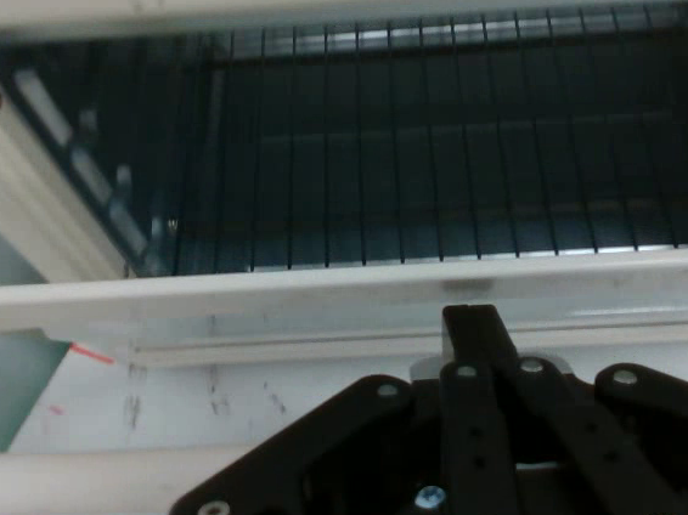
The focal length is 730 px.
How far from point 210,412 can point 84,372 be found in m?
0.095

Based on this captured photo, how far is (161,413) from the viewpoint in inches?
18.91

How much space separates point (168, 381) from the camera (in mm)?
492

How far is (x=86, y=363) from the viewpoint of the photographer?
504 millimetres

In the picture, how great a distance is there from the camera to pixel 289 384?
481mm

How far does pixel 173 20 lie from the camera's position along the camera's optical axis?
8.12 inches

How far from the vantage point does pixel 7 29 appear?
0.209m

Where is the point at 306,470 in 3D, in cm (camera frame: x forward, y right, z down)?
(11.8, -0.6, 3.4)

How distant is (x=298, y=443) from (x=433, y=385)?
3.6 centimetres

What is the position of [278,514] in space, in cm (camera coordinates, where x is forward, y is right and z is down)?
(10.8, -0.9, 3.8)

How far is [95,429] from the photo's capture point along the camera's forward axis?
0.480 m

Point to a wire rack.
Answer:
(457, 150)

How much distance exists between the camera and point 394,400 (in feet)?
0.448
